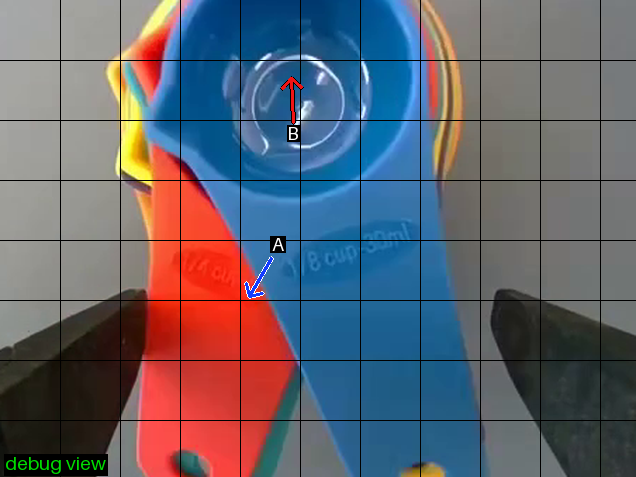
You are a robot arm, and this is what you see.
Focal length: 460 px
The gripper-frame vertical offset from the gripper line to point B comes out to 5cm up.
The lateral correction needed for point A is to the left.
